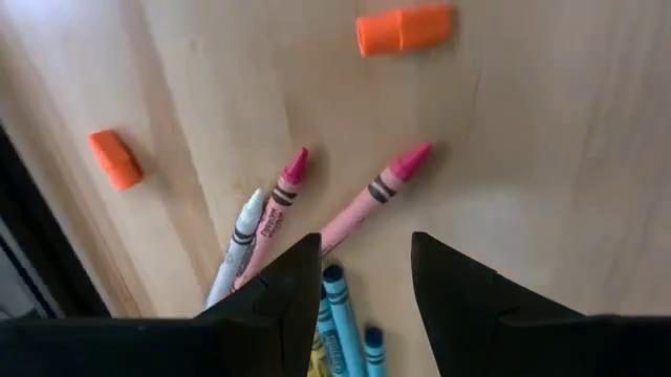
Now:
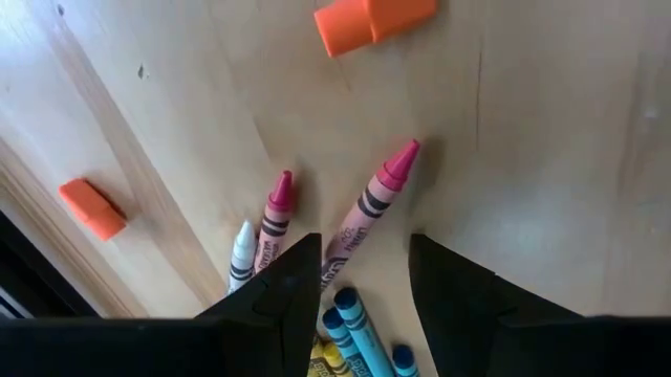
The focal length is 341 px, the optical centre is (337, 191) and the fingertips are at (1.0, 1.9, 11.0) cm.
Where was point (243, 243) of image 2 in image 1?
[251, 209]
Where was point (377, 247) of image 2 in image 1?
[374, 228]
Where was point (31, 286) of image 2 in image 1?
[31, 230]
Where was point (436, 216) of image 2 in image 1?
[432, 205]
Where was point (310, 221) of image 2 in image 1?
[317, 196]
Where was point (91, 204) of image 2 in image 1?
[115, 155]
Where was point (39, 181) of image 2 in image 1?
[67, 127]
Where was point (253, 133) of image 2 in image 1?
[280, 112]
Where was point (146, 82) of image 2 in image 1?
[195, 55]
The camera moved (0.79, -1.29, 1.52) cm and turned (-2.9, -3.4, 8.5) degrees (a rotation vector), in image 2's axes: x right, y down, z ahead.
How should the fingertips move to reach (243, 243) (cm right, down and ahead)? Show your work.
In image 1: (251, 209)
Lens distortion: small
Without the rotation = (251, 209) rotated by (2.9, 3.4, -8.5) degrees = (275, 202)
Disparity in y = 202 - 243 = -41 px
Pixels from centre = 202 - 191 = 11 px
Depth = (focal length * move down - pixels from centre * move ahead) / disparity = (341 * (-1.29) - 11 * 1.52) / (-41) = (-439.89 - 16.72) / (-41) = -456.61 / (-41) = 11.1 cm
Right of the camera = (x - centre x) * depth / focal length = (243 - 337) * 11.1 / 341 = -3.1 cm
Down from the camera = (y - centre y) * depth / focal length = (243 - 191) * 11.1 / 341 = 1.7 cm
From the fingertips = (right, down, depth) - fingertips = (-3.1, 1.7, 11.1) - (1.0, 1.9, 11.0) = (-4.1, -0.2, 0.1) cm
Is that point where the fingertips would close? maybe
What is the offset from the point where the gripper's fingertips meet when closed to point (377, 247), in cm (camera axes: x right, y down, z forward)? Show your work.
In image 1: (374, 228)
Lens distortion: small
Without the rotation = (374, 228) rotated by (2.9, 3.4, -8.5) degrees = (398, 204)
Disparity in y = 204 - 247 = -43 px
Pixels from centre = 204 - 191 = 13 px
Depth = (focal length * move down - pixels from centre * move ahead) / disparity = (341 * (-1.29) - 13 * 1.52) / (-43) = (-439.89 - 19.76) / (-43) = -459.65 / (-43) = 10.7 cm
Right of the camera = (x - centre x) * depth / focal length = (377 - 337) * 10.7 / 341 = 1.3 cm
Down from the camera = (y - centre y) * depth / focal length = (247 - 191) * 10.7 / 341 = 1.8 cm
From the fingertips = (right, down, depth) - fingertips = (1.3, 1.8, 10.7) - (1.0, 1.9, 11.0) = (0.3, -0.1, -0.3) cm
Is that point where the fingertips would close? yes
